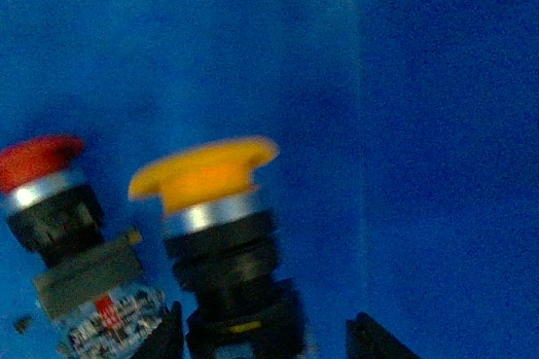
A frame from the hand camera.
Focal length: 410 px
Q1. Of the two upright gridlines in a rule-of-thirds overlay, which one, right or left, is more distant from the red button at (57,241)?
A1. right

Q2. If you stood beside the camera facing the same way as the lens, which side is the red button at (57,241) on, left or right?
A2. left

